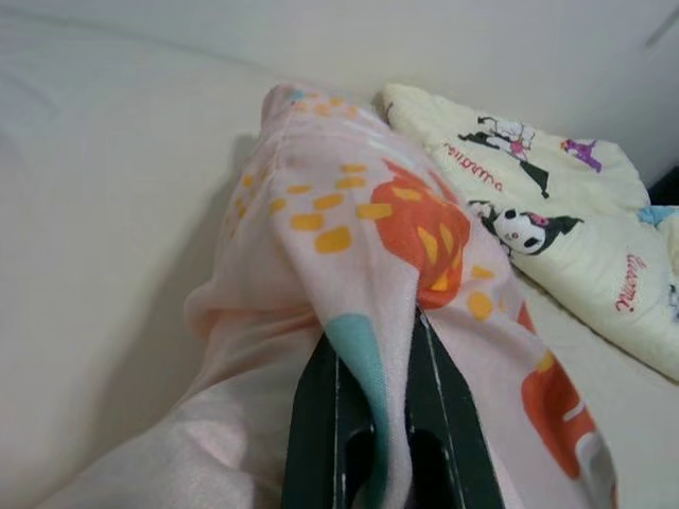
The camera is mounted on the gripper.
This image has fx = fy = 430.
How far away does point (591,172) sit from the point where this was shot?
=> The depth is 104.1 centimetres.
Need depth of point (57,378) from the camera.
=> That's 34.7 centimetres.
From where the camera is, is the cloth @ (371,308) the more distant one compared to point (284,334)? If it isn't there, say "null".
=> no
